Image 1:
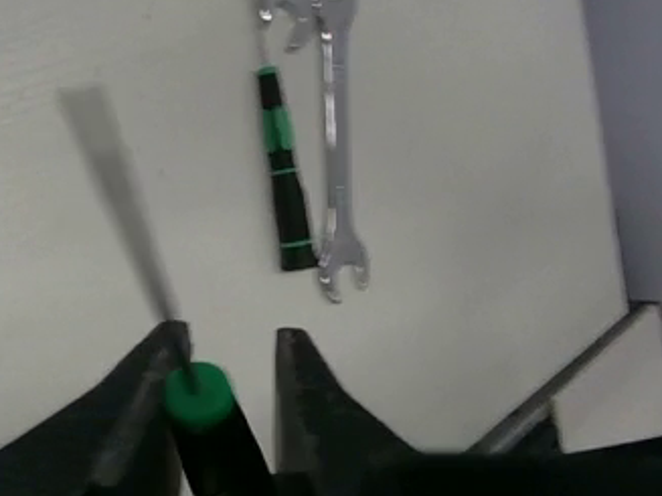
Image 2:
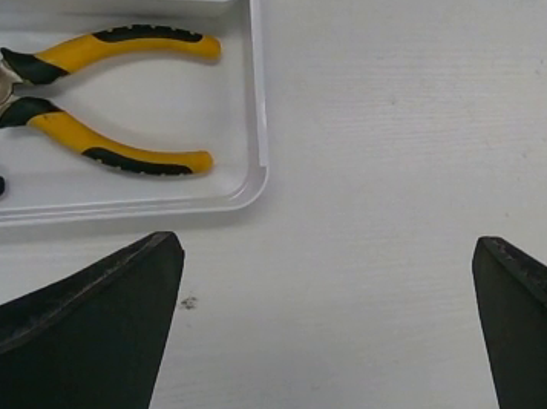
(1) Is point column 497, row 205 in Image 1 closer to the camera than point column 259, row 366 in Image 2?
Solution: no
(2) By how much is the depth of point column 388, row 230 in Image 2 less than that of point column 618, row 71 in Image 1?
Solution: 0.311m
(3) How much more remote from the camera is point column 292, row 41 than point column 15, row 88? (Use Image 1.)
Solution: about 0.102m
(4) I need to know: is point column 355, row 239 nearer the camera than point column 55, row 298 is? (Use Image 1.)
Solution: no
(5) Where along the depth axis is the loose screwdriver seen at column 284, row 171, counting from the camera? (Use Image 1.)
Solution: about 0.373m
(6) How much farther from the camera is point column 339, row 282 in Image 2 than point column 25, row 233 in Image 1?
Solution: 0.046m
